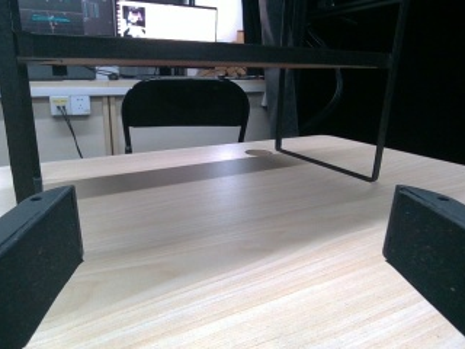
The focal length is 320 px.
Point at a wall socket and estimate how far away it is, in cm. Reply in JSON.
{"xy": [71, 106], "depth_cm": 146.0}
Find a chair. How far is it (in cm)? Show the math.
Position in the image: (183, 106)
Endpoints: (123, 117), (249, 104)
Size in the image = √((249 - 123)² + (117 - 104)²) = 127 px
Physical size ≈ 42.0 cm
Depth = focal length · physical size / size in the image = 320 · 42.0 / 127 = 105.8 cm
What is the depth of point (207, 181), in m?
0.417
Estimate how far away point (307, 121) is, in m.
1.643
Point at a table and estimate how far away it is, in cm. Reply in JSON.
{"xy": [241, 240], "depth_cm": 26.6}
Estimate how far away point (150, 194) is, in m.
0.372
